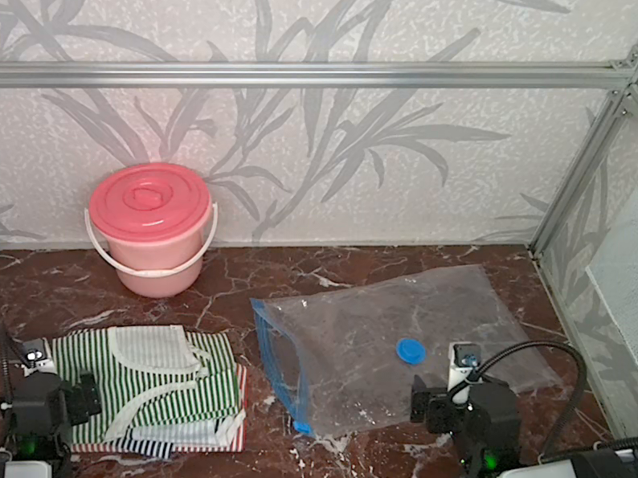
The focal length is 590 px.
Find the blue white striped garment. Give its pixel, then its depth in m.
(155, 442), 0.920 m
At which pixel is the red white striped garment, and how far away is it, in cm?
(243, 378), 102.0 cm
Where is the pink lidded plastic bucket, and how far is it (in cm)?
(153, 224), 101.0 cm
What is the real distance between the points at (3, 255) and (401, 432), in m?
0.85
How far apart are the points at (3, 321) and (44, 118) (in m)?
0.38
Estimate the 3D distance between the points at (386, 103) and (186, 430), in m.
0.65
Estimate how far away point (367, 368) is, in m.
1.05
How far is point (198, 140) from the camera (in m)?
1.08
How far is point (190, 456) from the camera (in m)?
0.94
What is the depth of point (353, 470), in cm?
92.2
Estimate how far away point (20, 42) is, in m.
0.94
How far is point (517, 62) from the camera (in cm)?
96.9
